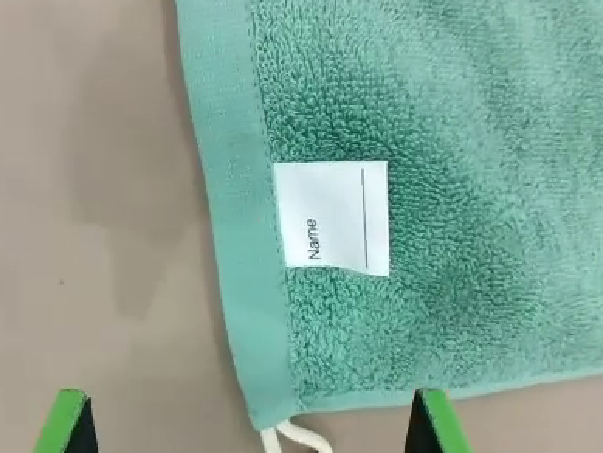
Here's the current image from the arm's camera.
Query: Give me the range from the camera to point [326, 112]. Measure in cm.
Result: Close to 14.9cm.
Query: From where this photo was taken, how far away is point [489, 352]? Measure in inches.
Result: Approximately 7.0in.
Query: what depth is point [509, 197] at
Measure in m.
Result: The depth is 0.165m.
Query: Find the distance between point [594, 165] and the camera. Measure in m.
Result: That's 0.166m.
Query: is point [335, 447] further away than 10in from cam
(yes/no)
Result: no
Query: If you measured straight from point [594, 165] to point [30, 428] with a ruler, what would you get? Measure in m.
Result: Around 0.211m, point to point.
